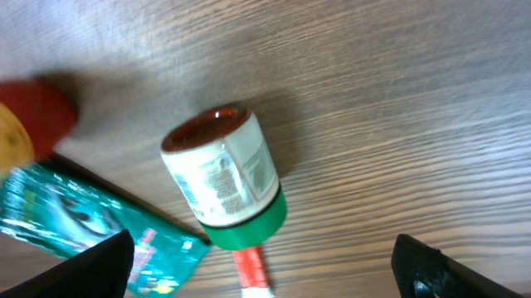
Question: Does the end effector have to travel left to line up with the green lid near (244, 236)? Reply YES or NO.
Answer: YES

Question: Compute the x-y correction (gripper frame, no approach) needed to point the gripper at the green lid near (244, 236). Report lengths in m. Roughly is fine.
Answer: left: 0.01 m / down: 0.05 m

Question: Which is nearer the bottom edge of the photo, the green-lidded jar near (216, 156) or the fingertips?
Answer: the fingertips

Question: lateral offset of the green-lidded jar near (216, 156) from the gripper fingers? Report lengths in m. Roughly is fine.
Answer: left: 0.03 m

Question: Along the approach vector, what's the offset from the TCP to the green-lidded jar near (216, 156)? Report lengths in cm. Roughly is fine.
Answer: approx. 6 cm

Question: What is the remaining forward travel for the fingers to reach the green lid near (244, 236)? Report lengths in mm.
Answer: approx. 63 mm

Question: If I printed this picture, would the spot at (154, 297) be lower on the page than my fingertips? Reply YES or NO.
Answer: YES

